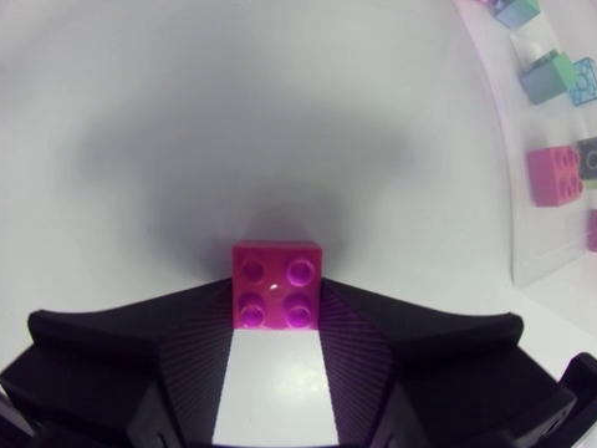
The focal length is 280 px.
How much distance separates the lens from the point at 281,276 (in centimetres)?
9.5

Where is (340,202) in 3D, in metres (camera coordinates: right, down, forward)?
(0.017, -0.009, 0.116)

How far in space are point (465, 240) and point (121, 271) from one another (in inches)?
6.49

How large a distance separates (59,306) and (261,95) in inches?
6.09

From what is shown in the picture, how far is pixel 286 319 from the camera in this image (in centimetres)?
9.5

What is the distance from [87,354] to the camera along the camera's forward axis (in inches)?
1.43

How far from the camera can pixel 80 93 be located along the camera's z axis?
4.08 inches

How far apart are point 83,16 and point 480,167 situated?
0.24m

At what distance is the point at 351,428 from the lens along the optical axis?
0.199 feet

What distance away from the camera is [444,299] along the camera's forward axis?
0.404ft

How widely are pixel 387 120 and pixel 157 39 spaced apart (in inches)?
4.67

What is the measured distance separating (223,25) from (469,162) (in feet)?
0.45

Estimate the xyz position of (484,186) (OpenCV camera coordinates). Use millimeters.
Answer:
(96, -18, 121)

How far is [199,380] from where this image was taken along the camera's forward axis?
0.200 feet

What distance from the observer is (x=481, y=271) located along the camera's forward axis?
0.407 feet

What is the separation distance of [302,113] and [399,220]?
0.06 m

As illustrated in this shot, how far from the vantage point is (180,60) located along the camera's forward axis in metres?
0.11

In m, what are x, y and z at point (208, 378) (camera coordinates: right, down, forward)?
(-0.025, 0.044, 0.069)
